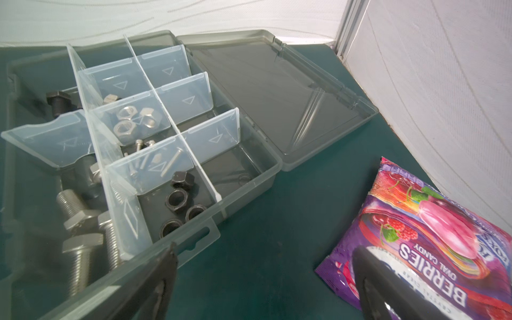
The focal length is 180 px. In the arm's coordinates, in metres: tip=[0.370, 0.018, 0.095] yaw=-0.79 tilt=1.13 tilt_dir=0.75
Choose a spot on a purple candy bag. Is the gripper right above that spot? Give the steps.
Purple candy bag: pixel (432, 235)
Where the gripper would land: (253, 276)
Offset right in the picture ≈ 0.159 m
Offset up in the picture ≈ 0.025 m
Picture right, in the arm's axes = (cos(yaw), sin(yaw)) = (cos(-0.79), sin(-0.79)) = (0.704, -0.710)
Picture up, in the arm's axes = (-sin(yaw), cos(yaw)) = (0.710, 0.704)
Move = offset right · picture right + offset up · picture up = 0.159 · (0.704, -0.710) + 0.025 · (0.710, 0.704) = (0.130, -0.095) m
New position = tip + move = (0.370, 0.018) + (0.130, -0.095) = (0.500, -0.077) m
Length of the move = √(0.130² + (-0.095)²) = 0.161 m
Lined up (within 0.02 m)? 0.161 ≥ 0.02, so no
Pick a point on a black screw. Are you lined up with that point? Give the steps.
Black screw: pixel (56, 102)
Where the gripper would land: (253, 276)
Offset right in the picture ≈ -0.261 m
Offset up in the picture ≈ 0.178 m
Picture right, in the arm's axes = (cos(yaw), sin(yaw)) = (cos(-0.79), sin(-0.79)) = (0.704, -0.710)
Picture up, in the arm's axes = (-sin(yaw), cos(yaw)) = (0.710, 0.704)
Move = offset right · picture right + offset up · picture up = -0.261 · (0.704, -0.710) + 0.178 · (0.710, 0.704) = (-0.057, 0.311) m
New position = tip + move = (0.370, 0.018) + (-0.057, 0.311) = (0.313, 0.329) m
Length of the move = √((-0.057)² + 0.311²) = 0.316 m
Lined up (within 0.02 m)? 0.316 ≥ 0.02, so no
